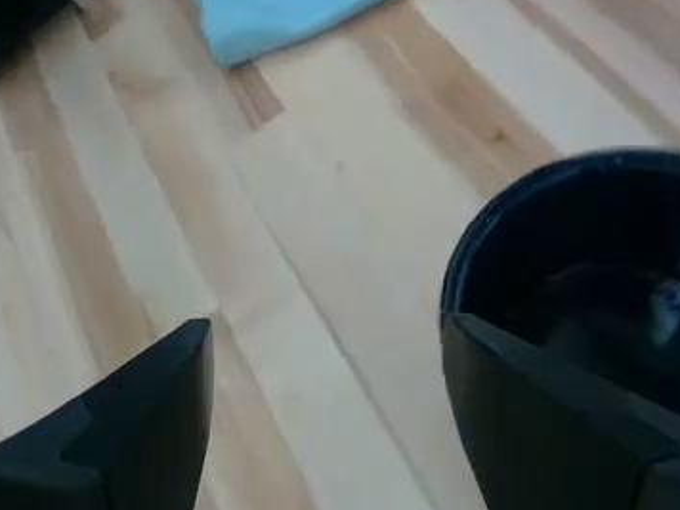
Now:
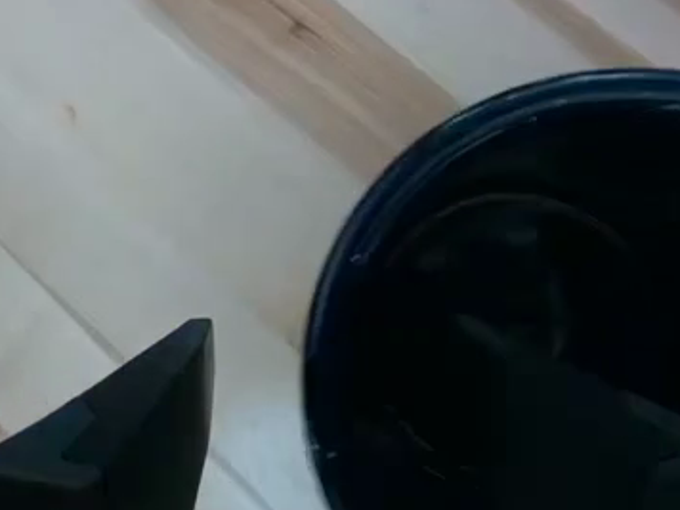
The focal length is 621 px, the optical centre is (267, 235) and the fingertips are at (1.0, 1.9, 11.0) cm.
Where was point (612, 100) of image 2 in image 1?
[650, 169]
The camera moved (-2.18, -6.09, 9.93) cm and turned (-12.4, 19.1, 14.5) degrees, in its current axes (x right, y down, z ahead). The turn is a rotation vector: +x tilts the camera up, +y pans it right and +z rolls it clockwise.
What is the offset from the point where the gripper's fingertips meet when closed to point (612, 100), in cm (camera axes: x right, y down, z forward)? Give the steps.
In image 1: (650, 169)
Lens distortion: small
Corrected for the turn = (650, 169) rotated by (12.4, -19.1, -14.5) degrees = (379, -18)
Disparity in x = 379 - 612 = -233 px
Pixels from centre = 379 - 267 = 112 px
Depth = (focal length * move right - pixels from centre * move ahead) / disparity = (621 * (-2.18) - 112 * 9.93) / (-233) = (-1353.78 - 1112.16) / (-233) = -2465.94 / (-233) = 10.6 cm
Right of the camera = (x - centre x) * depth / focal length = (612 - 267) * 10.6 / 621 = 5.9 cm
Down from the camera = (y - centre y) * depth / focal length = (100 - 235) * 10.6 / 621 = -2.3 cm
From the fingertips = (right, down, depth) - fingertips = (5.9, -2.3, 10.6) - (1.0, 1.9, 11.0) = (4.9, -4.2, -0.4) cm
If I closed now, would that point be between the fingertips? no
